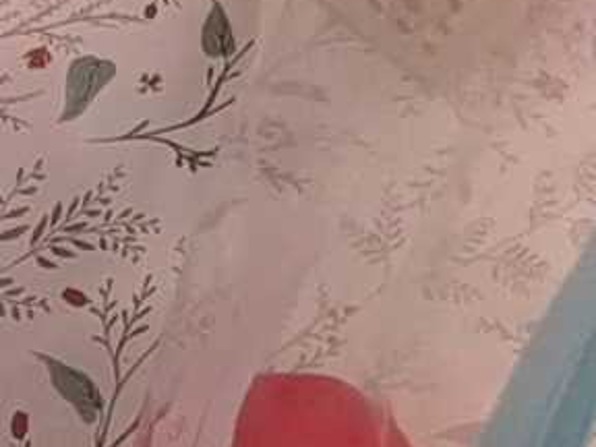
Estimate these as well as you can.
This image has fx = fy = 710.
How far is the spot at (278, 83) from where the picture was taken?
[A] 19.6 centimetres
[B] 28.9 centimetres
B
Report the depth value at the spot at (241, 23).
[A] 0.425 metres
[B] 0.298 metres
B
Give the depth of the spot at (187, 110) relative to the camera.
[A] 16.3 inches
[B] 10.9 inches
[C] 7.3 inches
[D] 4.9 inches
B
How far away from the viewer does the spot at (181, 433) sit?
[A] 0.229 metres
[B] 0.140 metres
A
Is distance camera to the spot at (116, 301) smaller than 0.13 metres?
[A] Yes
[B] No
B
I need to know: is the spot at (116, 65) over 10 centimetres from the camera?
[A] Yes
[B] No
A
